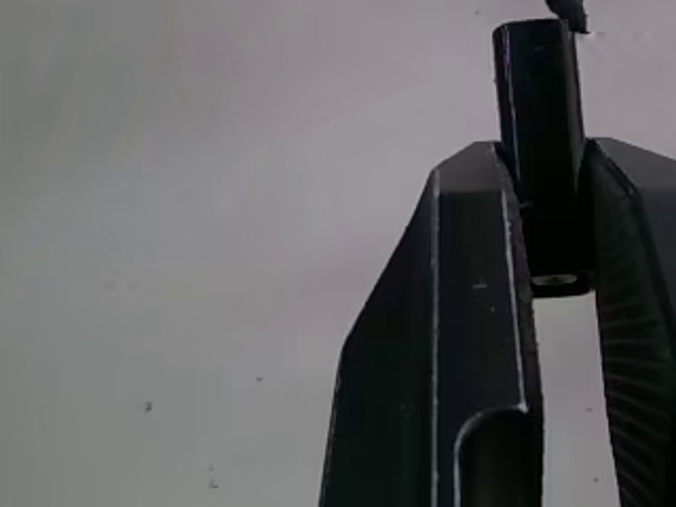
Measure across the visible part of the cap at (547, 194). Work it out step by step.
Actual size ≈ 3.5 cm
Edge pixels: (532, 19), (556, 293)
Size in the image = √((556 − 532)² + (293 − 19)²) = 275 px
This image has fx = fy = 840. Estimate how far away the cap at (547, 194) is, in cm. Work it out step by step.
Depth = focal length × actual size / size in the image = 840 × 3.5 / 275 = 10.7 cm
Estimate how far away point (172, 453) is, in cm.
16.8
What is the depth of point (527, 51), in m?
0.104
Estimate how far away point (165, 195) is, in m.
0.203
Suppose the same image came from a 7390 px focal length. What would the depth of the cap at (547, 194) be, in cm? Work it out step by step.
Depth = focal length × actual size / size in the image = 7390 × 3.5 / 275 = 94.1 cm
